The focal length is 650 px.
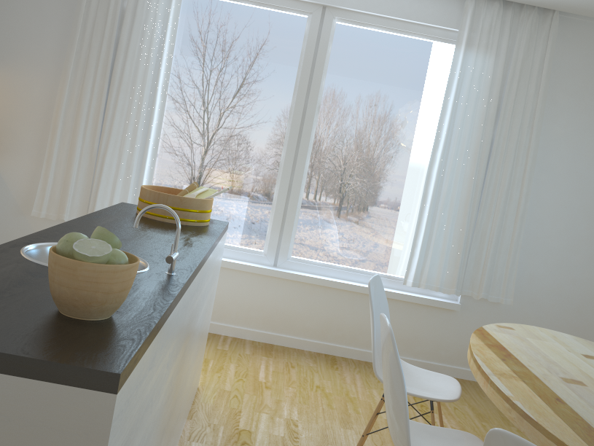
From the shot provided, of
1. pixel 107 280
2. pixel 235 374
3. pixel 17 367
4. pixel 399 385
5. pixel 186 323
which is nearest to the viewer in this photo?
pixel 17 367

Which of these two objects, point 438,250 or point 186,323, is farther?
point 438,250

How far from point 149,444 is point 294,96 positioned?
3160 mm

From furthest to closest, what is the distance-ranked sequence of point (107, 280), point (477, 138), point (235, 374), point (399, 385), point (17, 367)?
point (477, 138), point (235, 374), point (399, 385), point (107, 280), point (17, 367)

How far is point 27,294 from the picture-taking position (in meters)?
1.58

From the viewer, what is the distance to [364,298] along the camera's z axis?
4717 mm

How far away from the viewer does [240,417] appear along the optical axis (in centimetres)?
341

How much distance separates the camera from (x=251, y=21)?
4554 millimetres

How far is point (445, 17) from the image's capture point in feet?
14.7

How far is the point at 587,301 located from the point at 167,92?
3382mm

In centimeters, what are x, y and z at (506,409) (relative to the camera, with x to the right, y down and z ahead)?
(71, 63, 225)

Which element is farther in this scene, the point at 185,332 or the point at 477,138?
the point at 477,138

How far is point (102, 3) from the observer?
172 inches

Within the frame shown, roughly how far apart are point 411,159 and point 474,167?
46 centimetres

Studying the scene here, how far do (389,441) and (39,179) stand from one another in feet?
9.65

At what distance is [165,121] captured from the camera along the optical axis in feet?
15.2

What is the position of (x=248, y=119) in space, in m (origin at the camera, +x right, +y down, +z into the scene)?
(-0.35, -0.75, 4.64)

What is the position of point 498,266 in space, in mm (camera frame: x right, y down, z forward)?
(1436, 306, 4628)

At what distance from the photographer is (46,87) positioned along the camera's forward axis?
4.49 meters

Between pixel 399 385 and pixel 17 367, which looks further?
pixel 399 385

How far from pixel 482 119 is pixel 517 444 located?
3.39 metres

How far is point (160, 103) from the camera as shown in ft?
14.7

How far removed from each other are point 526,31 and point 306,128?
1.68m
